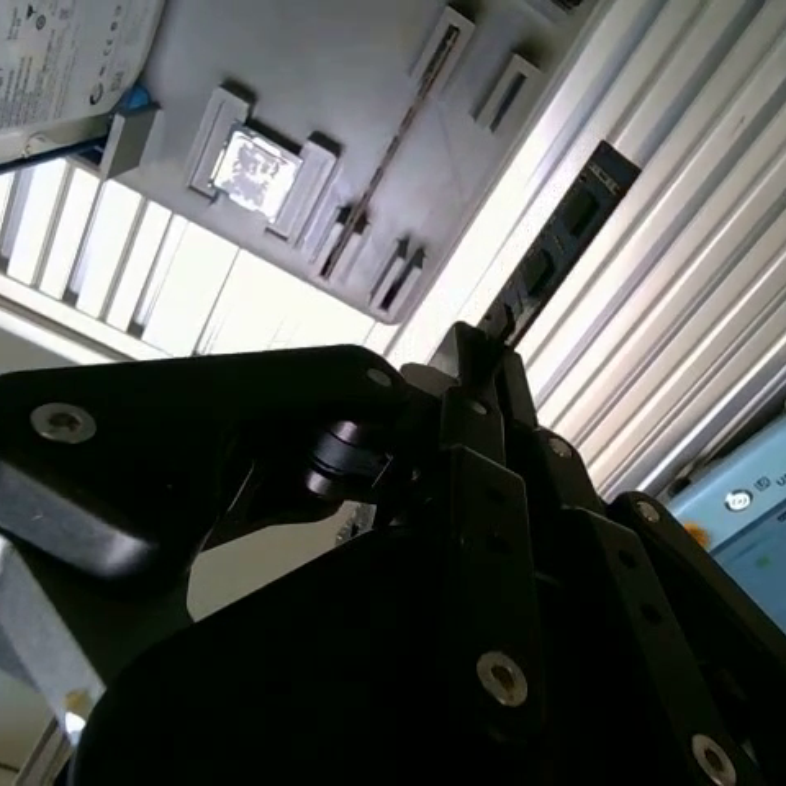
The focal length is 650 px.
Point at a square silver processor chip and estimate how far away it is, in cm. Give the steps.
Pixel: (257, 171)
Edges: (221, 157), (289, 190)
Span in pixels = √((289 - 221)² + (190 - 157)²) = 76 px
Physical span ≈ 3.6 cm
Depth = focal length · physical span / span in pixels = 650 · 3.6 / 76 = 30.8 cm
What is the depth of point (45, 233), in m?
0.357
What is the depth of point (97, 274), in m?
0.369
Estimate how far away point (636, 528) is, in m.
0.112
